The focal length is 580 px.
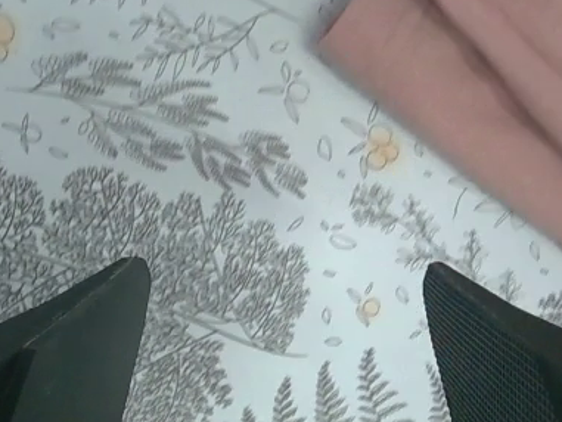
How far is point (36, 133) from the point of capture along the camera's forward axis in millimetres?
205

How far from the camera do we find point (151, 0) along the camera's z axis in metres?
0.201

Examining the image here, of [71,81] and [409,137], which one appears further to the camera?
[409,137]

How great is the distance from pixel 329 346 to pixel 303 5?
13.6 cm

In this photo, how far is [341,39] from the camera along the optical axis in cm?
20.4

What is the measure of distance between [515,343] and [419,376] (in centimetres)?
17.3

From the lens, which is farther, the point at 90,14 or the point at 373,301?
the point at 373,301

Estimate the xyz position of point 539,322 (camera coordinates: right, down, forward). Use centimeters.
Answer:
(4.6, 2.0, 10.1)

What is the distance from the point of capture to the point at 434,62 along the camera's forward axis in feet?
0.707

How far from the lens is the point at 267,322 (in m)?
0.236

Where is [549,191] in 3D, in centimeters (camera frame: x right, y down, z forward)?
(11.4, -0.8, 24.2)

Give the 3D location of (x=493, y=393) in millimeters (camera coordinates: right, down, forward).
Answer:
(37, 31, 99)

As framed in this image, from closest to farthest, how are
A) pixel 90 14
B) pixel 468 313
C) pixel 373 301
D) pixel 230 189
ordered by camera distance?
pixel 468 313 < pixel 90 14 < pixel 230 189 < pixel 373 301

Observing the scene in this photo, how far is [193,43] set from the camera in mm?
207

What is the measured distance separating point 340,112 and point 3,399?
0.167 meters

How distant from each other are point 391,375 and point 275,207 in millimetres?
92

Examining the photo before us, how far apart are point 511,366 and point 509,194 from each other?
0.161m

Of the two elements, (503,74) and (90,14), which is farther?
(503,74)

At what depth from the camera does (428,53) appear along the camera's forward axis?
8.42 inches

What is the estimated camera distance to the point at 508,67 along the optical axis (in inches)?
8.77

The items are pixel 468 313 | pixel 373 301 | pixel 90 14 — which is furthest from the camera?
pixel 373 301

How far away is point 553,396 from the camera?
0.251 ft

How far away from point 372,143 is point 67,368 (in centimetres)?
15.6
